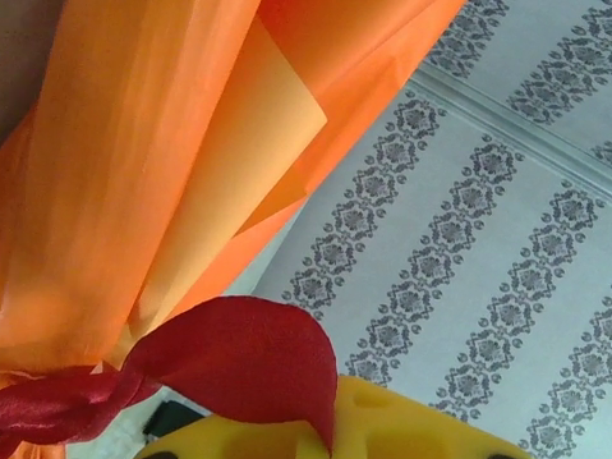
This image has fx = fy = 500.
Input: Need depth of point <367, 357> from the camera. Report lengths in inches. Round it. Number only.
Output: 29
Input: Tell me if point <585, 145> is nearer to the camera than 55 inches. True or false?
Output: True
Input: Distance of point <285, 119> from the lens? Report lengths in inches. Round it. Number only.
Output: 5
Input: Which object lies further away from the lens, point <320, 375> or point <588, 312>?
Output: point <588, 312>
